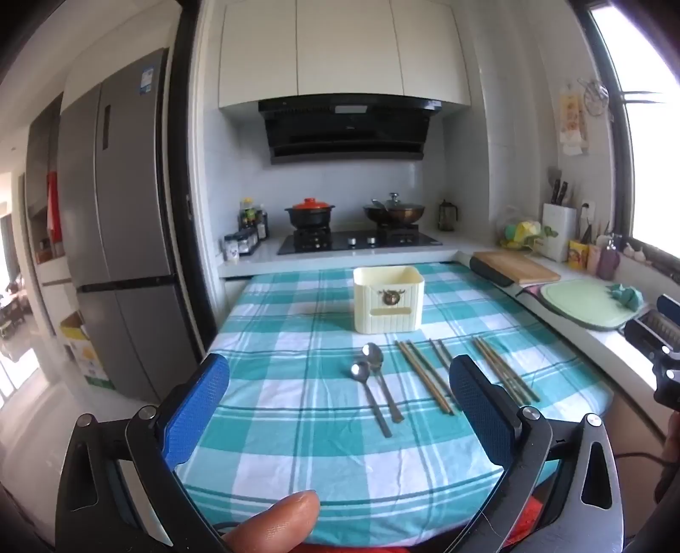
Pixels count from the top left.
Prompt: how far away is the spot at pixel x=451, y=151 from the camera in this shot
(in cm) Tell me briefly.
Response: The camera sees the spot at pixel x=451, y=151 at a depth of 134.8cm.

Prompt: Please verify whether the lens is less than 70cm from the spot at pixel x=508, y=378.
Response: Yep.

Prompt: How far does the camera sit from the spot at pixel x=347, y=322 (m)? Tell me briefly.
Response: The distance from the camera to the spot at pixel x=347, y=322 is 0.672m.

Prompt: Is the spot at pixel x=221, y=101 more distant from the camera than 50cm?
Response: Yep.

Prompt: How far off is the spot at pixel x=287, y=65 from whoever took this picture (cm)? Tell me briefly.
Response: The range from the camera to the spot at pixel x=287, y=65 is 90.1cm.

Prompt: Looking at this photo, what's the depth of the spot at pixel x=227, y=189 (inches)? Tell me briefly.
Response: The range from the camera to the spot at pixel x=227, y=189 is 45.5in.

